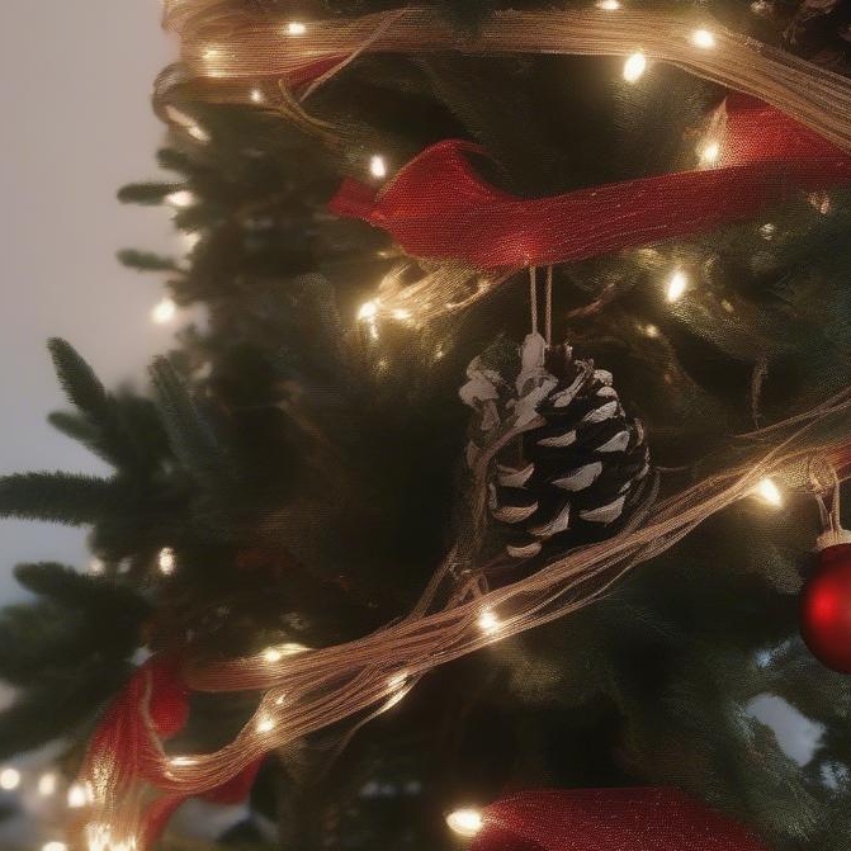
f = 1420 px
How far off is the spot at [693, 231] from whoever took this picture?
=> I'd say 674 millimeters.
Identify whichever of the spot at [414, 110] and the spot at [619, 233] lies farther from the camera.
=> The spot at [414, 110] sits farther back.
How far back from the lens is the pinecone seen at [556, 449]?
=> About 660 millimeters.
